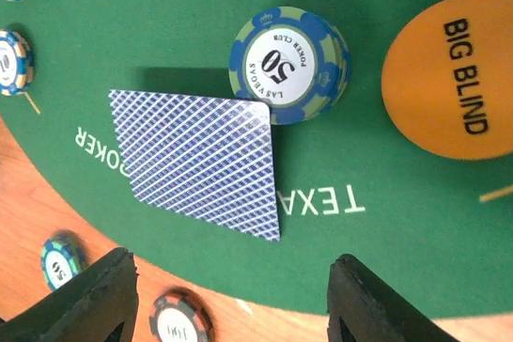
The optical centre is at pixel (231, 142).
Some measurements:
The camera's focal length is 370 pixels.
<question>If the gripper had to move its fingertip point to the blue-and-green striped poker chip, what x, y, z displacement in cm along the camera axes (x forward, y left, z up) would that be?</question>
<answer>(2.8, -1.8, 6.0)</answer>
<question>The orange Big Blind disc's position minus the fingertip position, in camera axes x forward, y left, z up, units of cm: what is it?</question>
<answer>(1.5, -6.6, 5.3)</answer>
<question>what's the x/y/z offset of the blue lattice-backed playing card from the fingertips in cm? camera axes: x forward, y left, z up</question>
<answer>(6.1, 1.5, 2.5)</answer>
